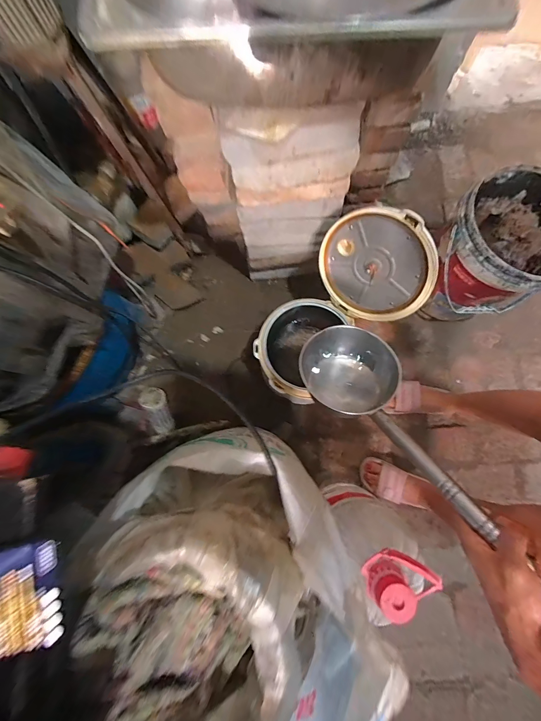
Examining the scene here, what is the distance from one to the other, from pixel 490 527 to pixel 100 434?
33.65 inches

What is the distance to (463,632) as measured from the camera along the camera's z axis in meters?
0.84

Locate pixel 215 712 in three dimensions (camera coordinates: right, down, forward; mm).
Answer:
(-48, 305, 261)

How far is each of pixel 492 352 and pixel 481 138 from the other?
0.81m

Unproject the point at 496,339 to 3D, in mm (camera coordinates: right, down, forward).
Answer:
(736, -68, 983)

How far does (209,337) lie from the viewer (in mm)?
987

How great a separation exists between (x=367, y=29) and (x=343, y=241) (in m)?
0.35

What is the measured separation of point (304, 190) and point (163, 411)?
2.077 ft

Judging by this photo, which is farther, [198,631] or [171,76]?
[171,76]

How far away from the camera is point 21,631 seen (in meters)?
0.20

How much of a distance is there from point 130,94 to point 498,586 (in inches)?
51.55

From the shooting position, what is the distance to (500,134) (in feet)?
3.67

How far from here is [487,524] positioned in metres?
0.34

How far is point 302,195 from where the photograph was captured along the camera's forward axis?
634 mm

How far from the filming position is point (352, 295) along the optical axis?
0.74 metres

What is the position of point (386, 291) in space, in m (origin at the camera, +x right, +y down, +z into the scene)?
(0.265, -0.157, 0.686)

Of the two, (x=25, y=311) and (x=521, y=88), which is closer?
(x=25, y=311)

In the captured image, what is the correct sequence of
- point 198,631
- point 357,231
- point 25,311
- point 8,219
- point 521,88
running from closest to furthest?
point 198,631 → point 8,219 → point 25,311 → point 357,231 → point 521,88

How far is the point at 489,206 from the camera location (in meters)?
0.84

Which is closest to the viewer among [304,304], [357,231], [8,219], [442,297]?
[8,219]

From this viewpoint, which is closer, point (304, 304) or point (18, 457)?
point (18, 457)

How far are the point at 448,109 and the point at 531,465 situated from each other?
1257mm

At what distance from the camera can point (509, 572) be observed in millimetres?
294
